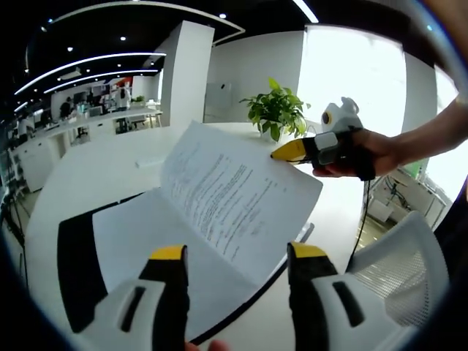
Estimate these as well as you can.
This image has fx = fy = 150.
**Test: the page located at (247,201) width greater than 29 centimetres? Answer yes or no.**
No.

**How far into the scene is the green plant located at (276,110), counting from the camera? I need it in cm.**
~75.5 centimetres.

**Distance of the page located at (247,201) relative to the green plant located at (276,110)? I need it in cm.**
~69.6 centimetres.

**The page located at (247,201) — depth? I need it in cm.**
~21.1 centimetres.

